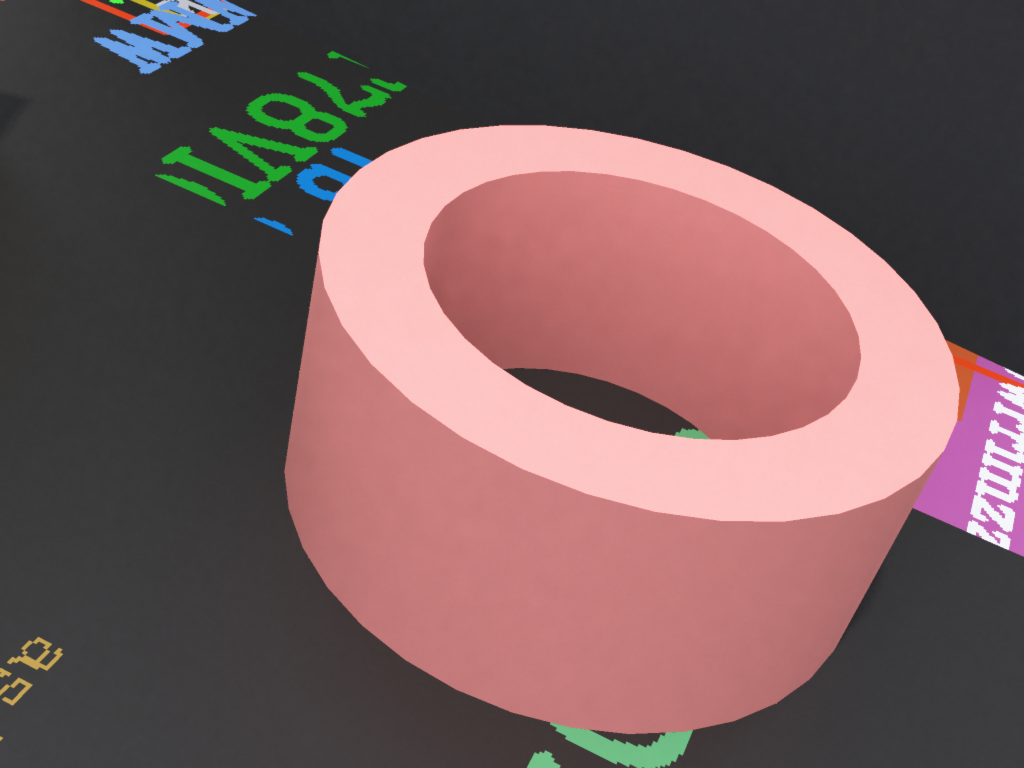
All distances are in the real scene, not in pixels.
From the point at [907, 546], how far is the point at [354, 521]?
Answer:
11.7cm.
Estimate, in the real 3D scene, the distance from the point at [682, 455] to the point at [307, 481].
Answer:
6.6cm.
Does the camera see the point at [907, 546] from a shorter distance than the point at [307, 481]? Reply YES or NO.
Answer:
NO.
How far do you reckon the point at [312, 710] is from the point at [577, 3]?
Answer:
20.2cm.
